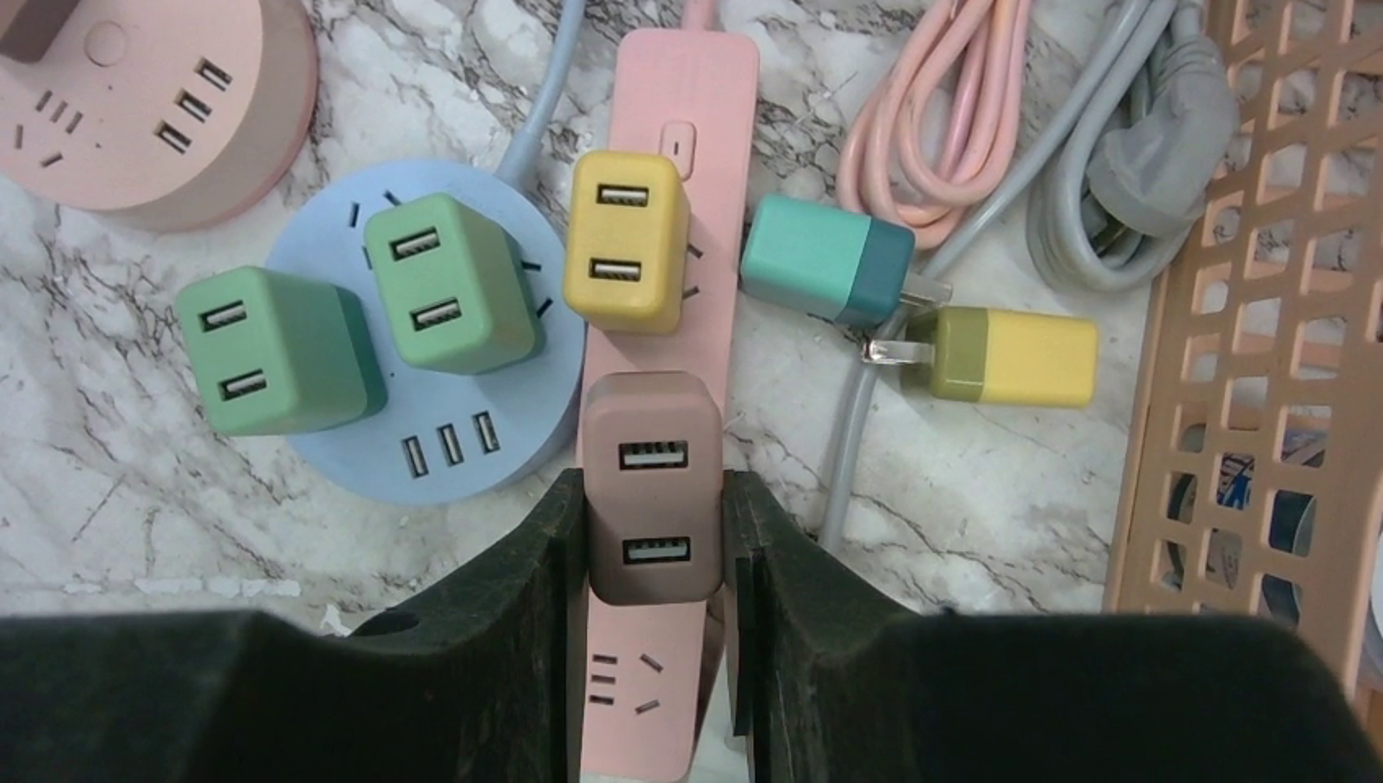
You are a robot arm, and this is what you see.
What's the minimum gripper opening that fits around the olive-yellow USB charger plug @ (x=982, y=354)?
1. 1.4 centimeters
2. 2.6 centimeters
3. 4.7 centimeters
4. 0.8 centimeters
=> 2.
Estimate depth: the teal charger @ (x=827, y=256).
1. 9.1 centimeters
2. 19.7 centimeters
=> 2.
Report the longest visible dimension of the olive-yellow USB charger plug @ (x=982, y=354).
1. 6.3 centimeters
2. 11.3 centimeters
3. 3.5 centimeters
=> 1.
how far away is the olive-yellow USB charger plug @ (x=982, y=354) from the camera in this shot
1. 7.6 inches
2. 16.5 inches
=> 1.
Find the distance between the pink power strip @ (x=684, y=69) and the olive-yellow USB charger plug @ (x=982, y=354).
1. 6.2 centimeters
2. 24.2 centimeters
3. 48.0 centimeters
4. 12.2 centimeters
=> 4.
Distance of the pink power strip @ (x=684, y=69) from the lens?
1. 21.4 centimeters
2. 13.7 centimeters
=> 1.
